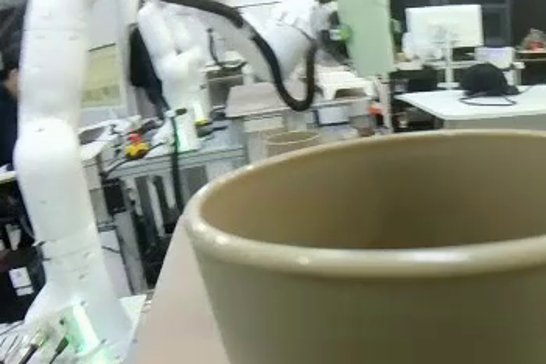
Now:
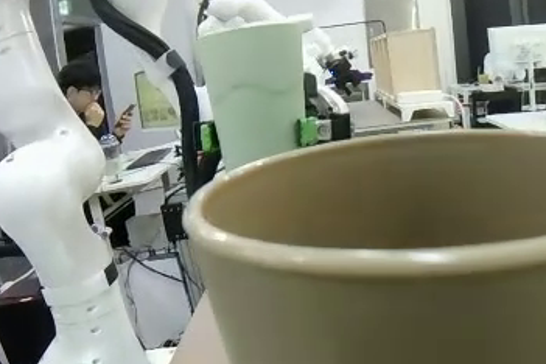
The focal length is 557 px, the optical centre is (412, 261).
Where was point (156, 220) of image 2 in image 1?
[96, 194]
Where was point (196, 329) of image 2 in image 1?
[171, 270]
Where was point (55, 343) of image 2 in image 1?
[45, 291]
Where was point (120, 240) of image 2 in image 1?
hidden
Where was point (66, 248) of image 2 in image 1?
[63, 207]
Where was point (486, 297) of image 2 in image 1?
on the gripper
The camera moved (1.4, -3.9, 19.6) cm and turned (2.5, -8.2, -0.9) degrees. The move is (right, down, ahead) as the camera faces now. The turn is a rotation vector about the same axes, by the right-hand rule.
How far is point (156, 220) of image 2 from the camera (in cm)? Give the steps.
Same point in image 1: (96, 194)
Lens distortion: too large to triangulate
Depth ~ 228.5 cm
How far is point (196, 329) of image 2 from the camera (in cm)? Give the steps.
Same point in image 1: (171, 270)
Lens distortion: too large to triangulate
Depth ~ 65.8 cm
